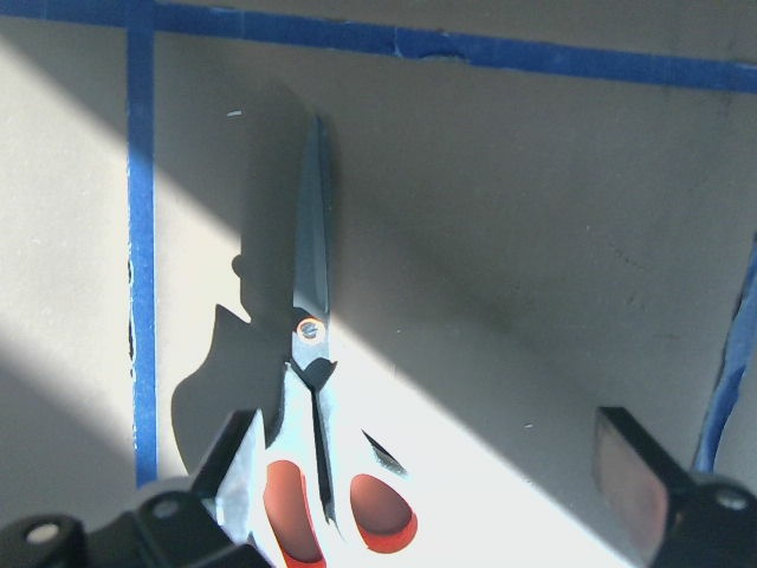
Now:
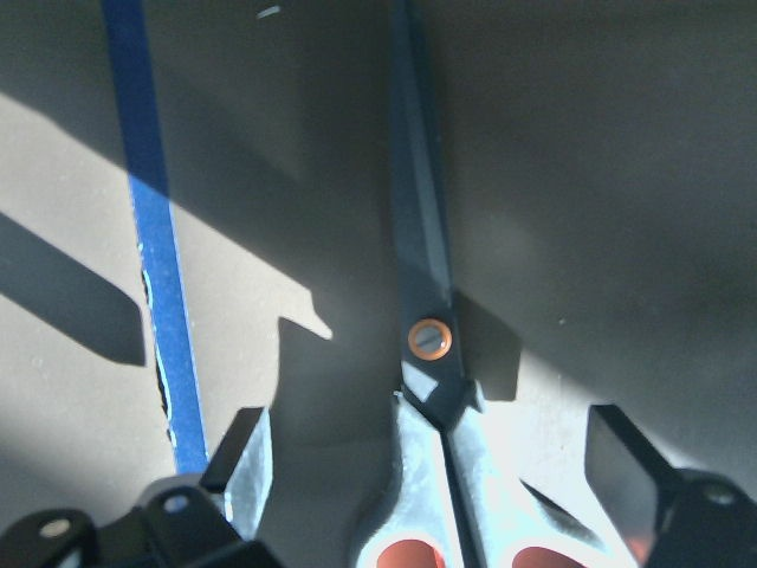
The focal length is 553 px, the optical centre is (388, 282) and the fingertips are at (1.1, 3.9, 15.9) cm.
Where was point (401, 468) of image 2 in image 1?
[283, 411]
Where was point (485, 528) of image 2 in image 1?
[332, 458]
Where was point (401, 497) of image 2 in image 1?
[281, 431]
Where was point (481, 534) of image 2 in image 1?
[330, 461]
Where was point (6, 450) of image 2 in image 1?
[14, 369]
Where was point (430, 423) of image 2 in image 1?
[306, 385]
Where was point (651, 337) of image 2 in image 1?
[452, 348]
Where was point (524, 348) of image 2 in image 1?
[373, 345]
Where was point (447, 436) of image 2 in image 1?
[315, 394]
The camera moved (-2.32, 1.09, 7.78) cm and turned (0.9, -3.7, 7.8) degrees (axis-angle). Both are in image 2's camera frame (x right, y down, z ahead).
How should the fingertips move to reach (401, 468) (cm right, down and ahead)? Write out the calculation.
Match in image 1: (283, 411)
Lens distortion: small
With the camera's turn undone = (283, 411) rotated by (-0.9, 3.7, -7.8) degrees = (338, 430)
Parallax in x = 338 − 401 = -63 px
Pixels from centre = 338 − 388 = -50 px
Depth = (focal length × move right − pixels from centre × move ahead) / parallax = (553 × (-2.32) − (-50) × 7.78) / (-63) = (-1282.96 − (-389)) / (-63) = -893.96 / (-63) = 14.2 cm
Right of the camera = (x − centre x) × depth / focal length = (401 − 388) × 14.2 / 553 = 0.3 cm
Down from the camera = (y − centre y) × depth / focal length = (468 − 282) × 14.2 / 553 = 4.8 cm
From the fingertips = (right, down, depth) − fingertips = (0.3, 4.8, 14.2) − (1.1, 3.9, 15.9) = (-0.8, 0.9, -1.7) cm
Between the fingers? yes
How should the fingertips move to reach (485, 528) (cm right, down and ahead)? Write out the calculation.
Match in image 1: (332, 458)
Lens distortion: small
With the camera's turn undone = (332, 458) rotated by (-0.9, 3.7, -7.8) degrees = (393, 471)
Parallax in x = 393 − 485 = -92 px
Pixels from centre = 393 − 388 = 5 px
Depth = (focal length × move right − pixels from centre × move ahead) / parallax = (553 × (-2.32) − 5 × 7.78) / (-92) = (-1282.96 − 38.9) / (-92) = -1321.86 / (-92) = 14.4 cm
Right of the camera = (x − centre x) × depth / focal length = (485 − 388) × 14.4 / 553 = 2.5 cm
Down from the camera = (y − centre y) × depth / focal length = (528 − 282) × 14.4 / 553 = 6.4 cm
From the fingertips = (right, down, depth) − fingertips = (2.5, 6.4, 14.4) − (1.1, 3.9, 15.9) = (1.4, 2.5, -1.5) cm
Between the fingers? no
